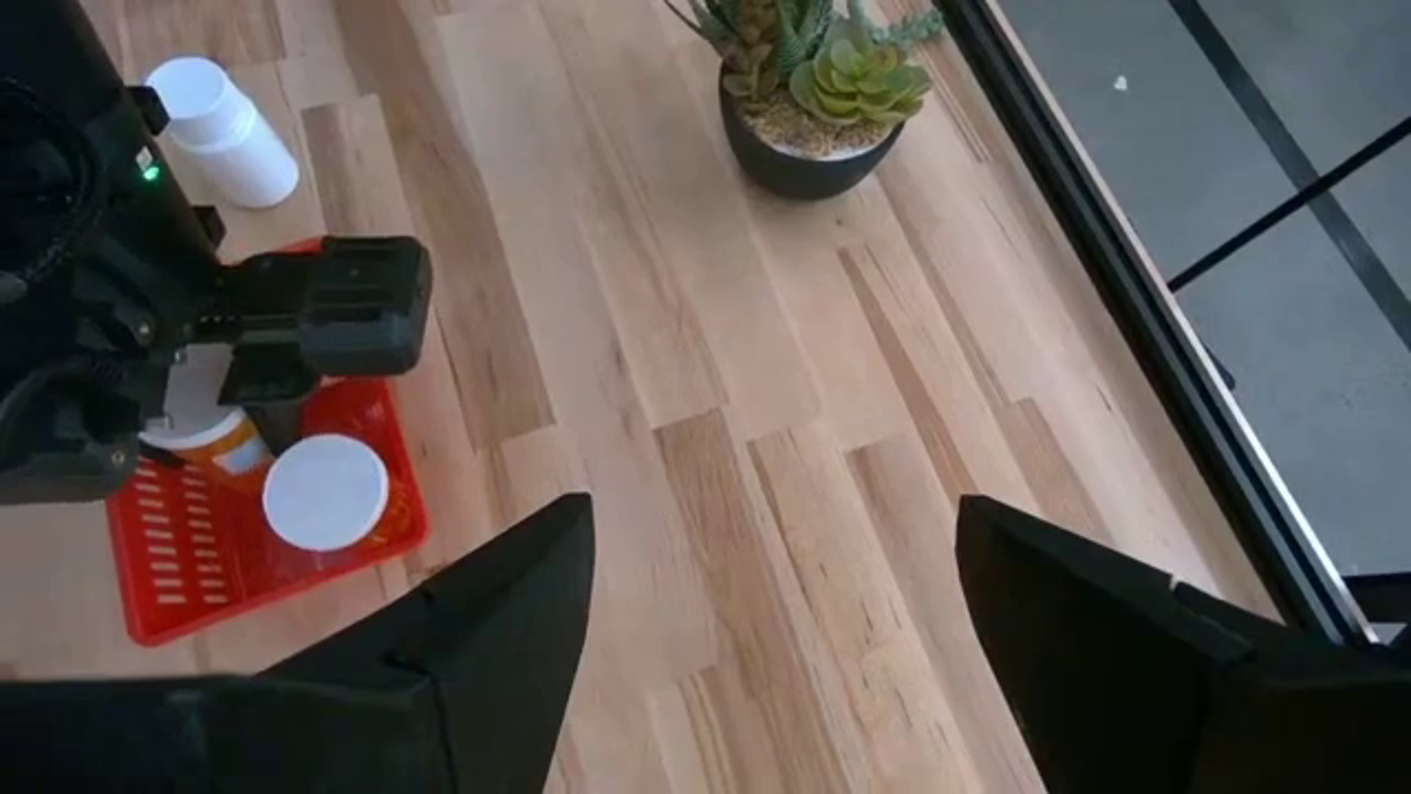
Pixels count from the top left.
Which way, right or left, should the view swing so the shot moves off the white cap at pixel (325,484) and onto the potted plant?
right

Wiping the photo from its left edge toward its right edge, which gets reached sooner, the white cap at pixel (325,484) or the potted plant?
the white cap

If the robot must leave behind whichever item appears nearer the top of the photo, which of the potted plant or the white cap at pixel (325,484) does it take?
the white cap

